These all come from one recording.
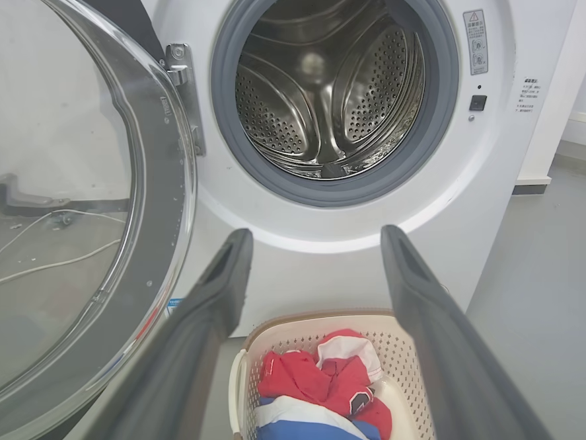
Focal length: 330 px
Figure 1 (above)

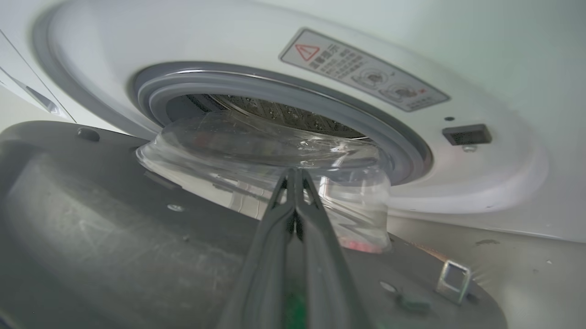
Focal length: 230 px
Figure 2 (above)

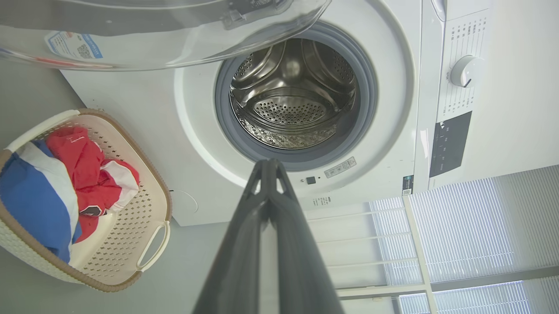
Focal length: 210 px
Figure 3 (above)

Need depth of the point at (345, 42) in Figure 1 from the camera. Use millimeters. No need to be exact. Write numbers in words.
Seven hundred forty-one millimetres.
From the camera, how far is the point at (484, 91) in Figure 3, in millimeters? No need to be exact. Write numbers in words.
Four hundred thirty-four millimetres.
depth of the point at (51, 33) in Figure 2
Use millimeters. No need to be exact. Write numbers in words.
One hundred thirty-seven millimetres.
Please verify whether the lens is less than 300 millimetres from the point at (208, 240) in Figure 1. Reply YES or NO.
NO.
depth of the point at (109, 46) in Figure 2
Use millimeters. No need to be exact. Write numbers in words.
One hundred fifty-one millimetres.
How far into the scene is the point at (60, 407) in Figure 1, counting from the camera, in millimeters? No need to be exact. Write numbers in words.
Two hundred forty-three millimetres.
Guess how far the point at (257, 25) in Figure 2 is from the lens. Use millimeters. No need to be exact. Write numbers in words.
One hundred seven millimetres.
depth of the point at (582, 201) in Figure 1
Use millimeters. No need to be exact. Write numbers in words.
One thousand one hundred fifty-five millimetres.
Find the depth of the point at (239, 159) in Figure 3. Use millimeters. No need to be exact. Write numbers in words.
Five hundred fifty-eight millimetres.
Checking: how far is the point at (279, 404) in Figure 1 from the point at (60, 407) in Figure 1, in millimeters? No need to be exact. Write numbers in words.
Two hundred eighty-eight millimetres.
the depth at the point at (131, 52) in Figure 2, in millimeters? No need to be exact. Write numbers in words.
One hundred fifty-five millimetres.
